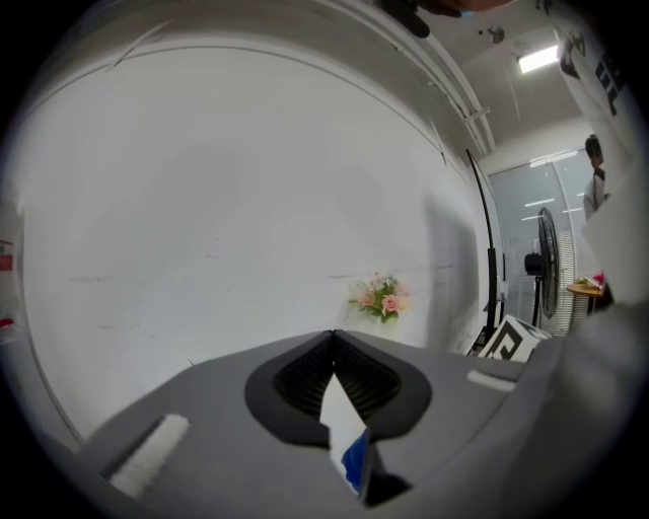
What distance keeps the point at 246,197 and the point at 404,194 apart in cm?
68.0

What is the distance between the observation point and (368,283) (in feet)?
1.66

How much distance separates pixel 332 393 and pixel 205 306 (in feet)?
1.26

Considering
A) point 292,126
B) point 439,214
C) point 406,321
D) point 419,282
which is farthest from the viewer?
point 439,214

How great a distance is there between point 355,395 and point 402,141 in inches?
45.16

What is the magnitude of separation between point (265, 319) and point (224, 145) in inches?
19.29

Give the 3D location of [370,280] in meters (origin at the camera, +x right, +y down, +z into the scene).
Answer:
(0.154, 0.078, 0.510)

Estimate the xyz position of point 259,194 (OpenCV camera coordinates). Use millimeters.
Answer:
(-176, -168, 367)

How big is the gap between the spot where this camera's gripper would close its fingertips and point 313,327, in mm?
327

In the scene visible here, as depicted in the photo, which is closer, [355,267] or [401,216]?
[355,267]

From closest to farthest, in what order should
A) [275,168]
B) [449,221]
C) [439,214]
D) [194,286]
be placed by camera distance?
[194,286] → [275,168] → [439,214] → [449,221]

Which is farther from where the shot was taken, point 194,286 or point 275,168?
point 275,168

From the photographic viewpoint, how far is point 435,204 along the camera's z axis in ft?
2.74

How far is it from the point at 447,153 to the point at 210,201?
7.207ft

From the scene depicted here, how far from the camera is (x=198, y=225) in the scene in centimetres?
29.3

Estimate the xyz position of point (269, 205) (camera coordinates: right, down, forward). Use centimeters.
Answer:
(-14.9, -13.9, 37.8)

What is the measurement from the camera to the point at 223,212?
1.061ft

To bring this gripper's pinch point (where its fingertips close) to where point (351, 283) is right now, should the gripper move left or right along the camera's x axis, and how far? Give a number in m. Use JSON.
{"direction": "right", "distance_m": 0.072}

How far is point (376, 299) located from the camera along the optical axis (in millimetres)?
398

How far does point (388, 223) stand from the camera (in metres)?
0.58

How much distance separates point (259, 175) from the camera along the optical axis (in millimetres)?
369

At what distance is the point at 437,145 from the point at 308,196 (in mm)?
1625

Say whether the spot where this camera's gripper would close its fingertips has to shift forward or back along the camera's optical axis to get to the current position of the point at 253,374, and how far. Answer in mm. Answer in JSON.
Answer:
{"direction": "back", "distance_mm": 56}

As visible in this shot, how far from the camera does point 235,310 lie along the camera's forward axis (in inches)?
12.46

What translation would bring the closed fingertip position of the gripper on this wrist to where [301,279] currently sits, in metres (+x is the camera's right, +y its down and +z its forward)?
(-0.072, 0.004, 0.291)

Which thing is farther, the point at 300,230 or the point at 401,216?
the point at 401,216

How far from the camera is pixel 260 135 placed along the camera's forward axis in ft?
1.23
